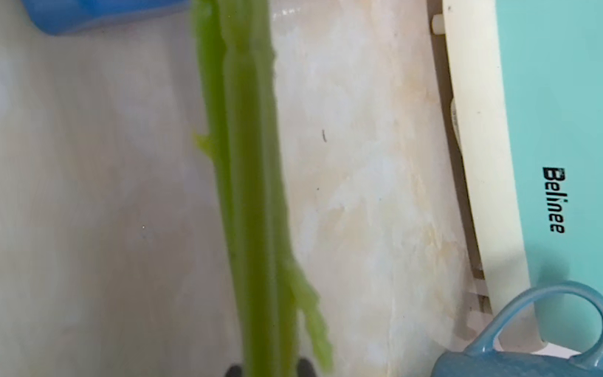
The surface at x=314, y=112 and the surface at x=359, y=249 differ in depth, and the closer of them is the surface at x=314, y=112.
Depth-wise, of the surface at x=531, y=302 and the surface at x=409, y=33, the nearer is the surface at x=409, y=33.
Looking through the camera, the surface at x=399, y=333 is about 11.5 inches away.
The picture puts the surface at x=524, y=220 at a depth of 12.7 inches.
The surface at x=448, y=87 lies at roughly 13.0 inches from the camera.
